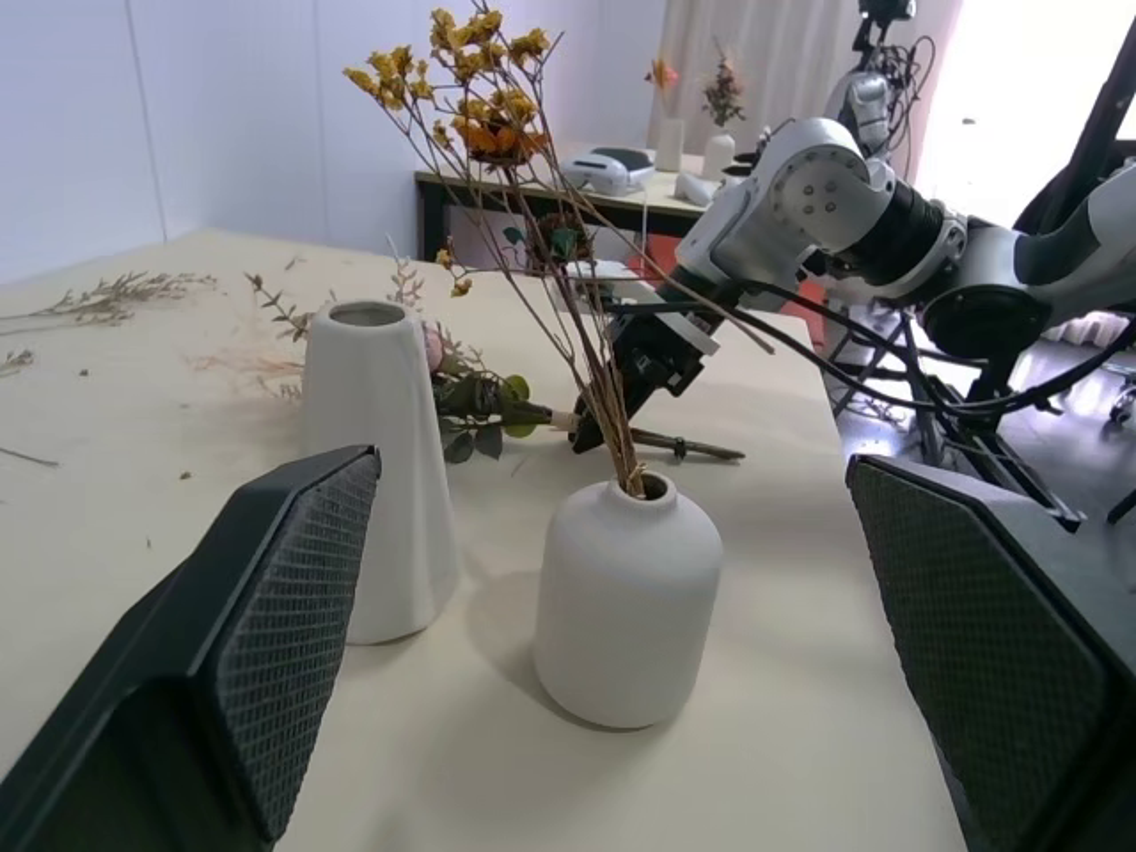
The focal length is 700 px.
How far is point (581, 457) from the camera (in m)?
0.475
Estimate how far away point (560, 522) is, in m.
0.266
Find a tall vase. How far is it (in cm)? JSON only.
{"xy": [368, 394], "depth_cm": 26.2}
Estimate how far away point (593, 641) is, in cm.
25.7
